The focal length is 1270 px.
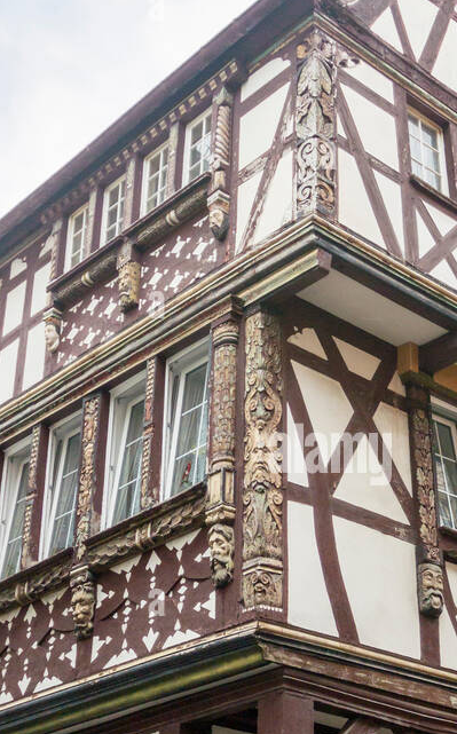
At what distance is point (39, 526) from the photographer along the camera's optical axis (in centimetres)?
1254

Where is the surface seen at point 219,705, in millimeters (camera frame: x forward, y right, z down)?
(9322, -77, 2518)

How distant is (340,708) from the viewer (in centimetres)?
923

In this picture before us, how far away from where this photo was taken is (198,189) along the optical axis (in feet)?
39.3

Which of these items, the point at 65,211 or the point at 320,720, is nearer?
the point at 320,720

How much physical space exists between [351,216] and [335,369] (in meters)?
1.28

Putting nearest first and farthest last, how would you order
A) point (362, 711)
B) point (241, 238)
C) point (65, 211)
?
point (362, 711), point (241, 238), point (65, 211)

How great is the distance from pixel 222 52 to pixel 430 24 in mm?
2306

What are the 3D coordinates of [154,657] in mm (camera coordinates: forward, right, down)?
(9833, -587, 2263)

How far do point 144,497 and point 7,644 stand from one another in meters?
2.47

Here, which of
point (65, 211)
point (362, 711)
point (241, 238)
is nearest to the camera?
point (362, 711)

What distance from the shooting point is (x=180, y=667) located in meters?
9.42

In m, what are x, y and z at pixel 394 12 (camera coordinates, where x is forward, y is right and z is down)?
(12.65, 1.62, -3.41)

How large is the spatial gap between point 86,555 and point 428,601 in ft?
10.1

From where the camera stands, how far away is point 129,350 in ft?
39.3

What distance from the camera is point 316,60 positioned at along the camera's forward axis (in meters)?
11.3

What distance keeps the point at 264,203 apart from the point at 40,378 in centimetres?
377

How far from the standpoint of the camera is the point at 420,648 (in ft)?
33.3

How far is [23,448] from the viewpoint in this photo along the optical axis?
536 inches

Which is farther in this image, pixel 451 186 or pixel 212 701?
pixel 451 186

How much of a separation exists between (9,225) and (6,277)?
25.8 inches

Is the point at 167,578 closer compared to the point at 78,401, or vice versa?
the point at 167,578

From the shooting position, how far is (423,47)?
1286 centimetres
